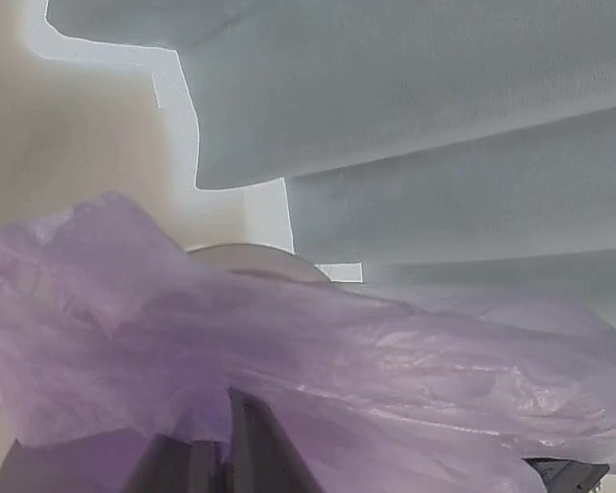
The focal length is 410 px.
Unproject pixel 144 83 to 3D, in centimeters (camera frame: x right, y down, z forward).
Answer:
(-17.0, -17.2, 39.0)

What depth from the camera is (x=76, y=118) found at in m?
0.333

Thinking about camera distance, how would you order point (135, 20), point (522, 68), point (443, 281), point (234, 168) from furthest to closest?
1. point (443, 281)
2. point (234, 168)
3. point (135, 20)
4. point (522, 68)

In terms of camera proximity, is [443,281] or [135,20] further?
[443,281]

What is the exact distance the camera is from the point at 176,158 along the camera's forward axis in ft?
1.417

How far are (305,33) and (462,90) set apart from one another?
0.132 meters

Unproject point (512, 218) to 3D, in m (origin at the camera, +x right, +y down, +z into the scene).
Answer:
(0.179, -0.020, 0.354)

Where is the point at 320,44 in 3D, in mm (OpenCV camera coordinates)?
(14, -154, 297)

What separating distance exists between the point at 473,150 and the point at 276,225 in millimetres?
236

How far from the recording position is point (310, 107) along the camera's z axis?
31.9 centimetres

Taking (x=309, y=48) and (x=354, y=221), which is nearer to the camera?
(x=309, y=48)

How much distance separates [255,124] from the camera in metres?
0.355

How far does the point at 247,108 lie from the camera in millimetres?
356

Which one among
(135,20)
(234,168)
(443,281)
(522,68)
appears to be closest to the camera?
(522,68)

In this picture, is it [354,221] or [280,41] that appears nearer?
[280,41]

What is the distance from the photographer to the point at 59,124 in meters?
0.318

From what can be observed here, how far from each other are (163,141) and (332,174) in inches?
7.32

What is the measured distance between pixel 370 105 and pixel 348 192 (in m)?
0.146

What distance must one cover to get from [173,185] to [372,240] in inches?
8.74

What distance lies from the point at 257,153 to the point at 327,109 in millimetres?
83

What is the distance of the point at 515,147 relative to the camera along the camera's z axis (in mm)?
334

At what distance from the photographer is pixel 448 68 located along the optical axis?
25.2 centimetres

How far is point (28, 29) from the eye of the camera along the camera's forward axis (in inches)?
11.21
